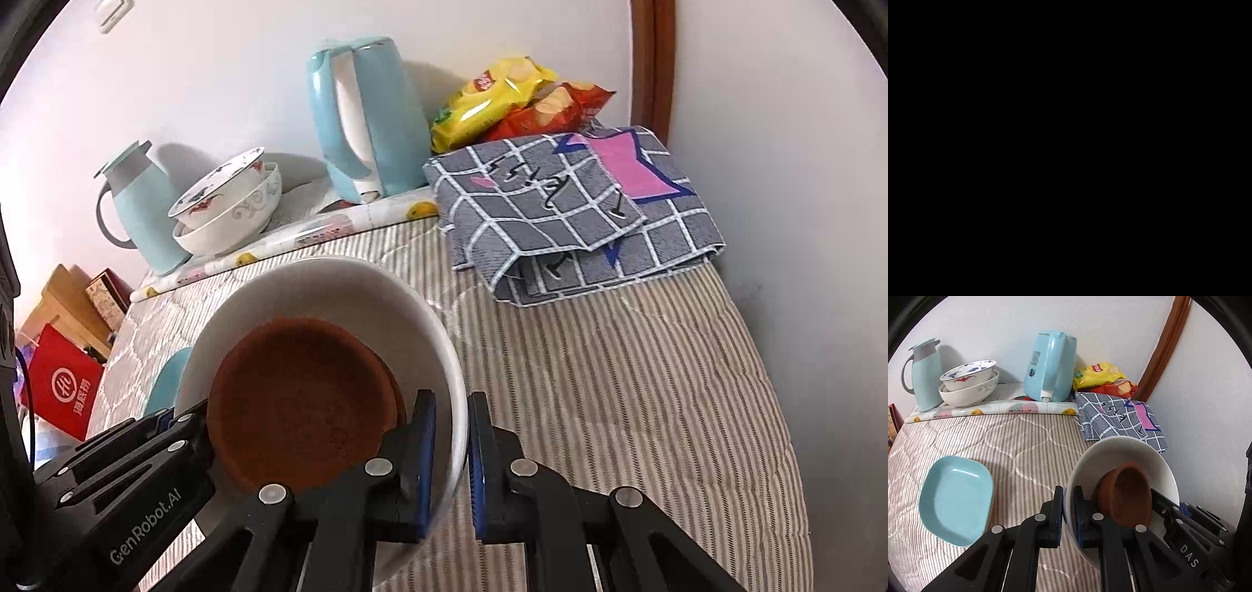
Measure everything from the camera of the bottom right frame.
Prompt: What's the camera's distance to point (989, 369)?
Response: Depth: 10.7 in.

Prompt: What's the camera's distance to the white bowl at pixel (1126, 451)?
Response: Depth: 5.1 in.

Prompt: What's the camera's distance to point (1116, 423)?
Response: Depth: 13.1 in.

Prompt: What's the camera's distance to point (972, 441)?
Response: Depth: 10.2 in.

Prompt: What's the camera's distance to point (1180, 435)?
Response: Depth: 15.5 in.

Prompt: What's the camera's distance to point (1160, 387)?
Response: Depth: 17.8 in.

